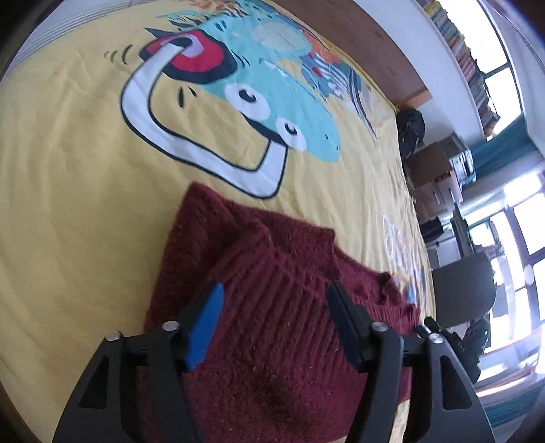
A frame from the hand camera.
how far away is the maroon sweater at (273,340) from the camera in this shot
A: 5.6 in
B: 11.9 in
A

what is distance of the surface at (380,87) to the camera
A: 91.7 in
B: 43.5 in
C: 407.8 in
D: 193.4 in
B

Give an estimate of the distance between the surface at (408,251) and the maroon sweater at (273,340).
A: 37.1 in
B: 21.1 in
B

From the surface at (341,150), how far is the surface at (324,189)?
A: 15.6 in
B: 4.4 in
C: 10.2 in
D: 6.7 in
D

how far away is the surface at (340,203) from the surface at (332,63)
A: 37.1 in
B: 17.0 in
A

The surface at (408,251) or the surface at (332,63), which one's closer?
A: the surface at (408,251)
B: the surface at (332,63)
A

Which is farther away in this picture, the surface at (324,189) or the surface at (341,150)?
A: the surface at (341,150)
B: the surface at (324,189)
A

